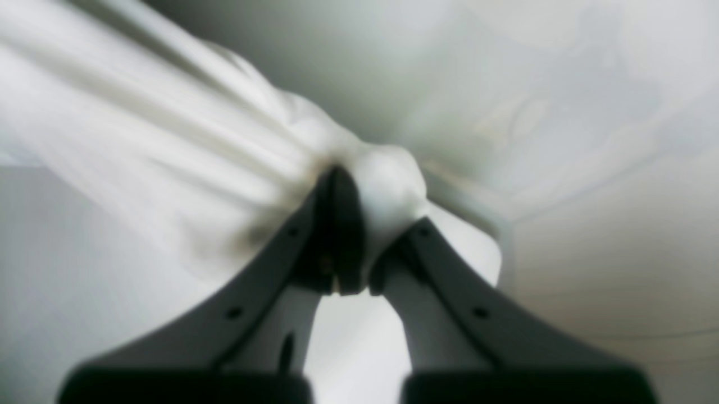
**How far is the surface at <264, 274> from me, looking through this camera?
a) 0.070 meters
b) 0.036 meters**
a

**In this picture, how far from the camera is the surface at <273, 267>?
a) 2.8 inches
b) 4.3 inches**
a

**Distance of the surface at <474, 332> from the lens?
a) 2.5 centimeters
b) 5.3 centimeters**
b

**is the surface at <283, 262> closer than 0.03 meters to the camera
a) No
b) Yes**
a

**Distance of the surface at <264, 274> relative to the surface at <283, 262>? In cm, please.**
0.5 centimeters.

